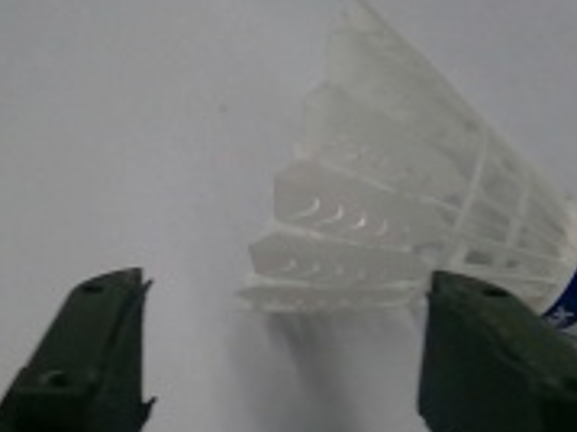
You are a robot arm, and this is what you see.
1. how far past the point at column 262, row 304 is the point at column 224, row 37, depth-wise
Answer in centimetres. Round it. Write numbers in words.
Seven centimetres.
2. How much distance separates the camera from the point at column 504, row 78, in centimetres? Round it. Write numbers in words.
Eighteen centimetres.
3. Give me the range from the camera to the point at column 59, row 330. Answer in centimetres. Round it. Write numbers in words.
Eight centimetres.
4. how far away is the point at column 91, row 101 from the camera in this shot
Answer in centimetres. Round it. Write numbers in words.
Nineteen centimetres.
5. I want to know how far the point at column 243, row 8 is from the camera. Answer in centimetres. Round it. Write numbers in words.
Twenty centimetres.
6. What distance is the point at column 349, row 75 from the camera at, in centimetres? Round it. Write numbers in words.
Twelve centimetres.
